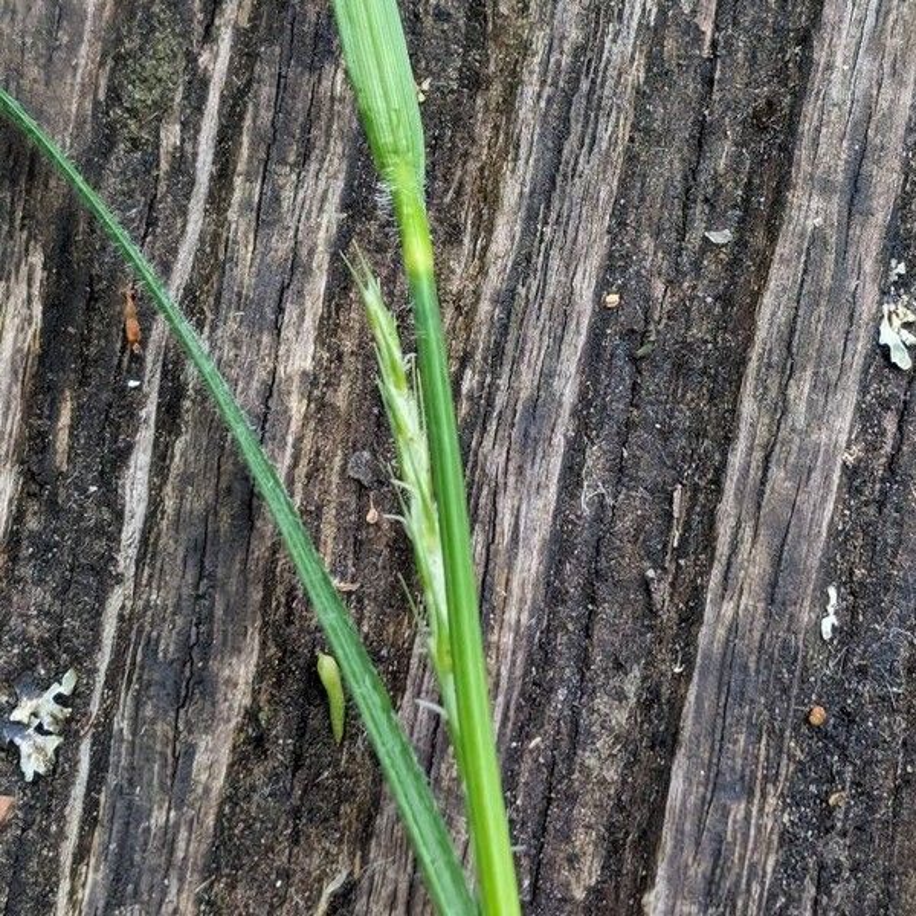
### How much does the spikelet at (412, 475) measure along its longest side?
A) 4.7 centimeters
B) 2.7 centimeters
B

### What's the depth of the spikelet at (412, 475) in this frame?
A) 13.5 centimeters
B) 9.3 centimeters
B

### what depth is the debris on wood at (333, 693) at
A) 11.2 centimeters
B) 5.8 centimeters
A

